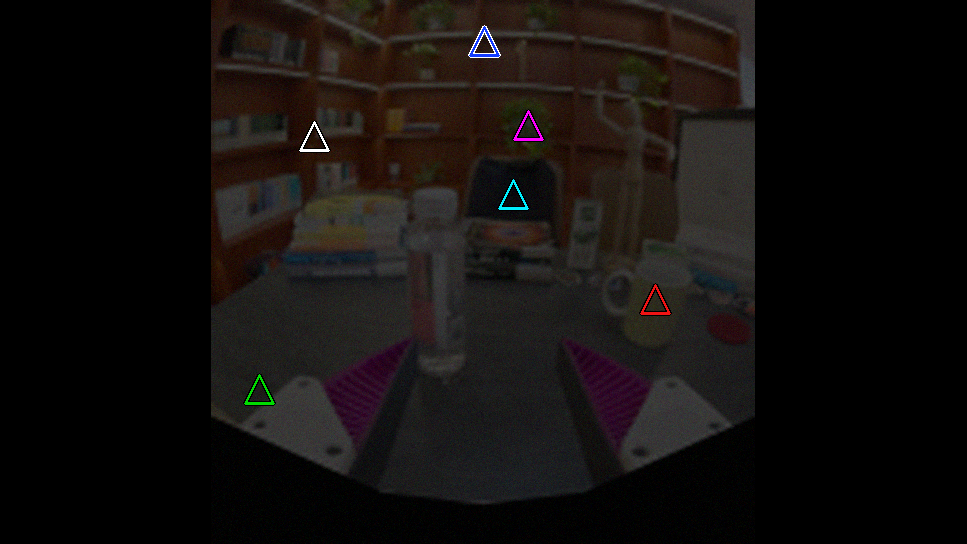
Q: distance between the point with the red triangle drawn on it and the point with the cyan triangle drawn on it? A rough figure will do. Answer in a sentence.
The 3D distance between the point with the red triangle drawn on it and the point with the cyan triangle drawn on it comes to 0.9m.
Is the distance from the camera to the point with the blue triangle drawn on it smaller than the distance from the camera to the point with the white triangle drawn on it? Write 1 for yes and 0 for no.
0
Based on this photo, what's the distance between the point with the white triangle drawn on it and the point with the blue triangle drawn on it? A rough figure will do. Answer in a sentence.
The distance separating the point with the white triangle drawn on it and the point with the blue triangle drawn on it is roughly 1.6m.
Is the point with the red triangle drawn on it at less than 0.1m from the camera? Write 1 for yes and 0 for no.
0
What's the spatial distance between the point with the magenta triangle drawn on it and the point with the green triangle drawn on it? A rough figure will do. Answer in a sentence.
The 3D distance between the point with the magenta triangle drawn on it and the point with the green triangle drawn on it comes to 2.3m.
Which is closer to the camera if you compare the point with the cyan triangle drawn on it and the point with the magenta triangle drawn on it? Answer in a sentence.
When the point with the cyan triangle drawn on it and the point with the magenta triangle drawn on it are compared by distance to the camera, the closer is the point with the cyan triangle drawn on it.
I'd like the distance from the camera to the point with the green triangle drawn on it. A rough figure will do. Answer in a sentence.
Measured from the camera, the point with the green triangle drawn on it is 0.3m away.
